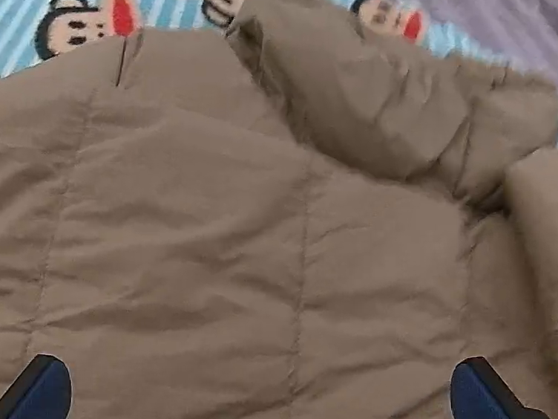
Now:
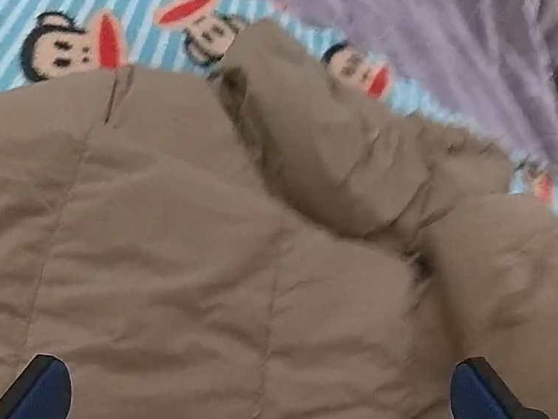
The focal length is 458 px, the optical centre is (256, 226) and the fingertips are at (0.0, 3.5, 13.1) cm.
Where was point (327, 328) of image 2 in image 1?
[367, 275]
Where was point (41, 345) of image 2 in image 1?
[53, 309]
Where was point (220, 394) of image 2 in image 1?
[248, 351]
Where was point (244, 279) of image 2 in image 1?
[269, 228]
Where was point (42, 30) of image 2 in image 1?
[55, 14]
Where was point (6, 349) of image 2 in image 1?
[19, 316]
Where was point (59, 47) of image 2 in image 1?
[74, 27]
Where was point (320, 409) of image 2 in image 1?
[363, 365]
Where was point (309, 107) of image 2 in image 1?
[331, 49]
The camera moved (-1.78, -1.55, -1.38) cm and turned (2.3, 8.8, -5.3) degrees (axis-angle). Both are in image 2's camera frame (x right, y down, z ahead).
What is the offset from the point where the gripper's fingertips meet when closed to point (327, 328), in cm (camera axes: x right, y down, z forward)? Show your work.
In image 1: (367, 275)
Lens distortion: small
Corrected for the turn = (367, 275) rotated by (-2.3, -8.8, 5.3) degrees = (289, 299)
Shift in x = 289 − 327 = -38 px
Pixels from centre = 289 − 256 = 33 px
Depth = (focal length × move right − pixels from centre × move ahead) / shift = (458 × (-1.78) − 33 × (-1.38)) / (-38) = (-815.24 − (-45.54)) / (-38) = -769.7 / (-38) = 20.3 cm
Right of the camera = (x − centre x) × depth / focal length = (327 − 256) × 20.3 / 458 = 3.1 cm
Down from the camera = (y − centre y) × depth / focal length = (328 − 226) × 20.3 / 458 = 4.5 cm
Offset = (right, down, depth) − fingertips = (3.1, 4.5, 20.3) − (0.0, 3.5, 13.1) = (3.1, 1.0, 7.2) cm
Would the fingertips close on that exact spot? no
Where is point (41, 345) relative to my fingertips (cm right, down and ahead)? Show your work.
In image 1: (53, 309)
Lens distortion: large, but it has little effect on this depth
Corrected for the turn = (53, 309) rotated by (-2.3, -8.8, 5.3) degrees = (-49, 312)
Shift in x = -49 − 41 = -90 px
Pixels from centre = -49 − 256 = -305 px
Depth = (focal length × move right − pixels from centre × move ahead) / shift = (458 × (-1.78) − (-305) × (-1.38)) / (-90) = (-815.24 − 420.9) / (-90) = -1236.14 / (-90) = 13.7 cm
Right of the camera ≈ -7.1 cm
Down from the camera ≈ 4.0 cm
Offset = (right, down, depth) − fingertips = (-7.1, 4.0, 13.7) − (0.0, 3.5, 13.1) = (-7.1, 0.5, 0.6) cm
Would the fingertips close on that exact spot? no
